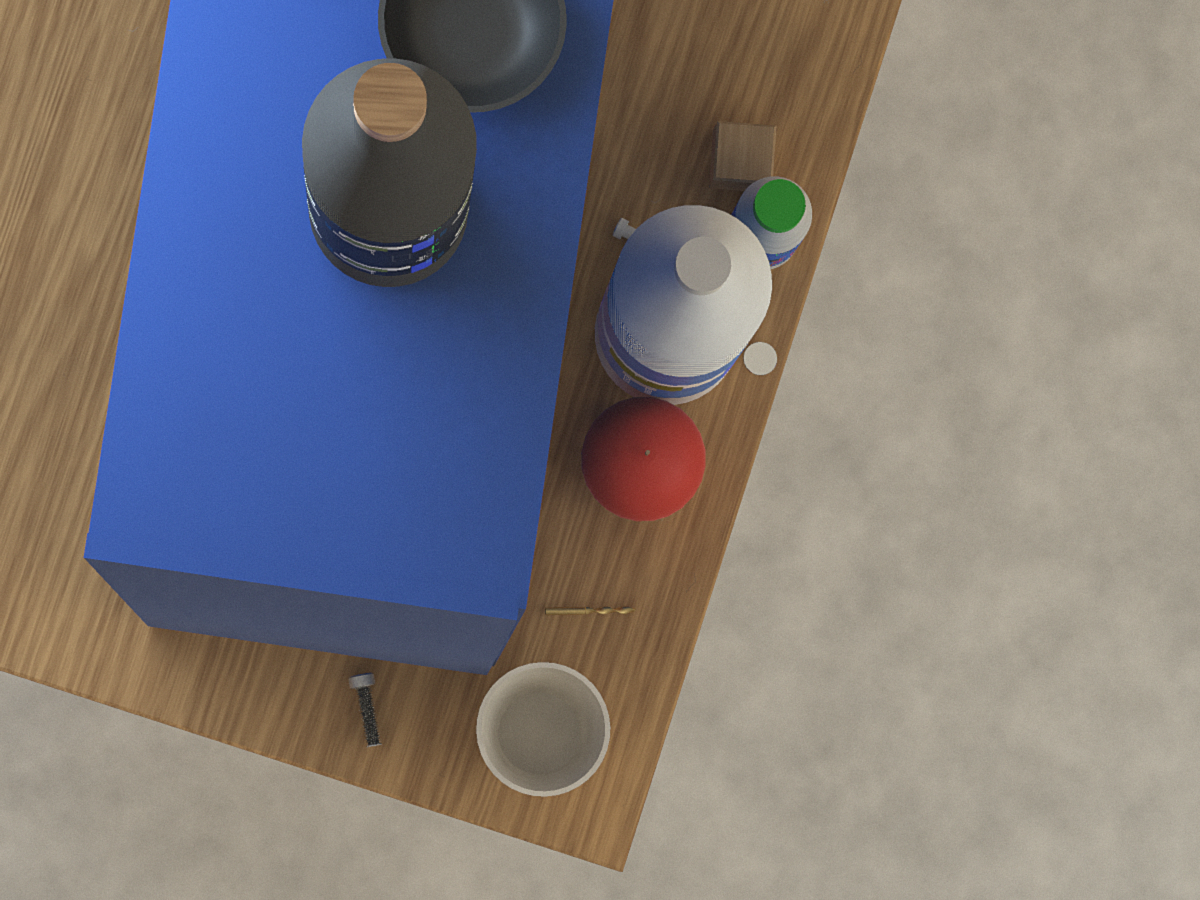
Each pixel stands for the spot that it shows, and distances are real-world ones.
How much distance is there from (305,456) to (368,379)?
4.7 centimetres

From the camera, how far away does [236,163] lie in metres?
2.121

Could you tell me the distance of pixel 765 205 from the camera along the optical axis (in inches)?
102.54

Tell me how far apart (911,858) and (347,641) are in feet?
3.697

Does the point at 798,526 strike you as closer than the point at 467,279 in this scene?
No

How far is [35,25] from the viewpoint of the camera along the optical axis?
271.5 centimetres

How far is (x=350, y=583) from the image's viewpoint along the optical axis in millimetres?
2104

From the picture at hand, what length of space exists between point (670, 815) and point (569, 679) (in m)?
0.938

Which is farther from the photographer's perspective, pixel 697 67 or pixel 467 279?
pixel 697 67

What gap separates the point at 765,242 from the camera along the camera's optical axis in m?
2.632

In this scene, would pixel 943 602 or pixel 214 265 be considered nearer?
pixel 214 265

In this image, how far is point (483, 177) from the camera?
6.976 feet

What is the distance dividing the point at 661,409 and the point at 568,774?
22.4 cm

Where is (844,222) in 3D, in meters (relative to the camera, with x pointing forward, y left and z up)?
(3.606, -0.198, 0.184)

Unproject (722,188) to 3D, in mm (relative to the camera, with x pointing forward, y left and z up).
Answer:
(2722, -75, 160)

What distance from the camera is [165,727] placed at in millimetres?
3541

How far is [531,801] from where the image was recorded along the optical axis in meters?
2.686
